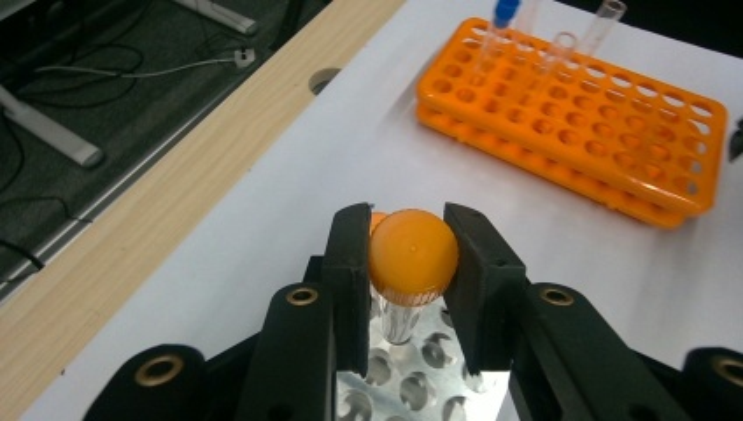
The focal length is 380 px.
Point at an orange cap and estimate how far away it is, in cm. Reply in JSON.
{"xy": [414, 249], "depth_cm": 8.6}
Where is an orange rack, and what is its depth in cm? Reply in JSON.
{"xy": [615, 134], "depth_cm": 30.7}
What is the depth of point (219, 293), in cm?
28.9
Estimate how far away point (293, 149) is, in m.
0.355
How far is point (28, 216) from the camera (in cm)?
107.3
